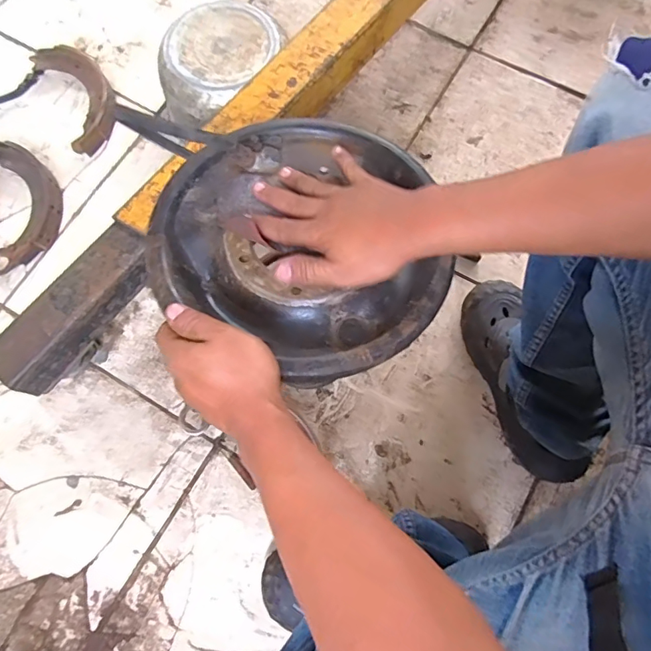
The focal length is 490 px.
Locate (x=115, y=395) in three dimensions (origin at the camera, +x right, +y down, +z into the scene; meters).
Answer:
(-0.303, 0.101, 0.709)

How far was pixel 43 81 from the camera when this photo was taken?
0.86 m

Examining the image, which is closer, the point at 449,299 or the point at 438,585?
the point at 438,585

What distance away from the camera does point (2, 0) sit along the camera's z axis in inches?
35.61

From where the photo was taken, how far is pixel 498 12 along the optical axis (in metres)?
0.91

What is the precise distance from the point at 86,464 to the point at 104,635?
0.721 feet

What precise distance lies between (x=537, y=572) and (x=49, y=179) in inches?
33.16

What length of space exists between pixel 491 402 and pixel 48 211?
0.72 metres

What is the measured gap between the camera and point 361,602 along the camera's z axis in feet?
0.76

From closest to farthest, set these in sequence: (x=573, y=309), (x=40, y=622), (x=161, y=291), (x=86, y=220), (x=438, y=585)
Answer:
1. (x=438, y=585)
2. (x=161, y=291)
3. (x=573, y=309)
4. (x=40, y=622)
5. (x=86, y=220)

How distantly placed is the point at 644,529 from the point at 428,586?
17.9 cm

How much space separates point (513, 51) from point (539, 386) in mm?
657

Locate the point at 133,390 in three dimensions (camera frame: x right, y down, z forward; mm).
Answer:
(-280, 94, 713)

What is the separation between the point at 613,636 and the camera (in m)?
0.27

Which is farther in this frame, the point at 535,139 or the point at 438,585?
the point at 535,139

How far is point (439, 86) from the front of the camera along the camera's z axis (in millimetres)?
863

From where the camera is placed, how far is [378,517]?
280 millimetres

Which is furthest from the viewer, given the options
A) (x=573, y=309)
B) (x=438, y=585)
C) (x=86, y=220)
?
(x=86, y=220)

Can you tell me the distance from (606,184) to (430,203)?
114 mm

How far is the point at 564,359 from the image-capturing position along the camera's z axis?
0.52 m

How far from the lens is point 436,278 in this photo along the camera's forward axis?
1.376 feet

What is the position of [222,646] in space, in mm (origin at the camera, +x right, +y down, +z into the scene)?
(-131, 409, 624)

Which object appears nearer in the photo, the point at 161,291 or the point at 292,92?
the point at 161,291
